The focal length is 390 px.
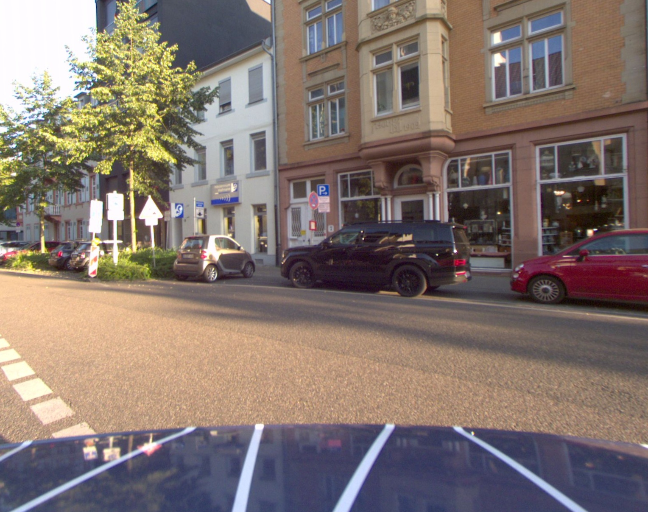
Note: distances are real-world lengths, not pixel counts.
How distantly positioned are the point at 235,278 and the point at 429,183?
749 centimetres

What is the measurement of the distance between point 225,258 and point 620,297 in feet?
31.6

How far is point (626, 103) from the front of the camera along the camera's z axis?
36.1 ft

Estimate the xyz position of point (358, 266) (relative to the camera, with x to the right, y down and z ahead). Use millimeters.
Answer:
(727, 240, 9573)

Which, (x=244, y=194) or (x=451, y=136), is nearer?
(x=451, y=136)

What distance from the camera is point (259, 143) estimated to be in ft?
59.0

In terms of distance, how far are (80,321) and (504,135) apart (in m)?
12.4

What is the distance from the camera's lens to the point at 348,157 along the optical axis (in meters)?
15.2

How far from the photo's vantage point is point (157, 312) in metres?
7.52

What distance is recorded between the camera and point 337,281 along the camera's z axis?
985 centimetres

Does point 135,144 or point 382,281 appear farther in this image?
point 135,144

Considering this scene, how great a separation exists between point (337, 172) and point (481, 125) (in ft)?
17.0

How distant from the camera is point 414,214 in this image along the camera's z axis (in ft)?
63.9

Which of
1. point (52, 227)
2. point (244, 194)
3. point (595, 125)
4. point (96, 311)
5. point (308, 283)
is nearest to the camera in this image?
point (96, 311)

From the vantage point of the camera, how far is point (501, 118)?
12479mm

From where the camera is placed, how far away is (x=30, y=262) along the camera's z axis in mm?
18330

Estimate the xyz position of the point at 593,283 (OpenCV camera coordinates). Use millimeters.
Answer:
(4822, 472, 8116)

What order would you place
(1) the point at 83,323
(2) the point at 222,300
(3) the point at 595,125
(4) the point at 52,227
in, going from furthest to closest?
1. (4) the point at 52,227
2. (3) the point at 595,125
3. (2) the point at 222,300
4. (1) the point at 83,323

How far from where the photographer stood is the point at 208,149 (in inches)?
772

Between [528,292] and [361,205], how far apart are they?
10.0 meters

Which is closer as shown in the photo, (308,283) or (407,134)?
(308,283)

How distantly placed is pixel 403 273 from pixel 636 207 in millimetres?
6591

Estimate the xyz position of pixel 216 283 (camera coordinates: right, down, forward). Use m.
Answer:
(-3.57, 0.91, 12.18)
